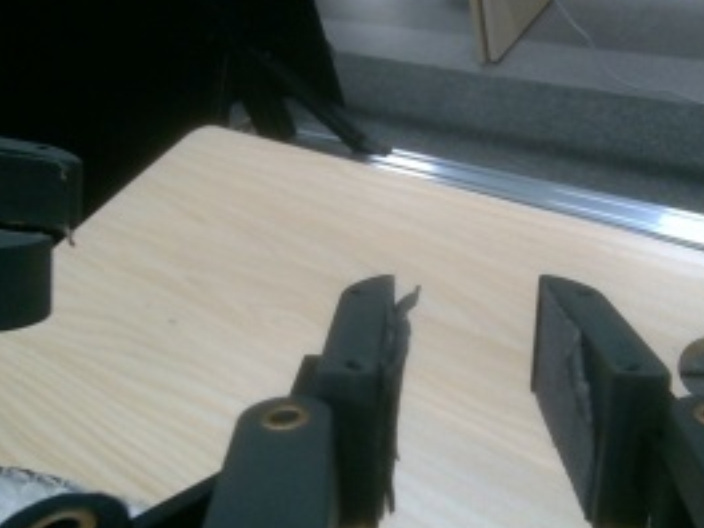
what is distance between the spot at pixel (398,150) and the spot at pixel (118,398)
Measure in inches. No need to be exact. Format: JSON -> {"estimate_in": 48}
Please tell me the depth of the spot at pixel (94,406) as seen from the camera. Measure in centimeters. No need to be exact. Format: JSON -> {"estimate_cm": 42}
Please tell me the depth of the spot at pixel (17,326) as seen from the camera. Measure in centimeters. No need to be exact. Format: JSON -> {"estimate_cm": 14}
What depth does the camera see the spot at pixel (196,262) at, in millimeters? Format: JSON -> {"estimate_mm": 491}
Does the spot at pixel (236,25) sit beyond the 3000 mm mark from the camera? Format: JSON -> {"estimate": false}
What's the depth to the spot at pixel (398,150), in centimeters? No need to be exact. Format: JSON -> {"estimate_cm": 154}
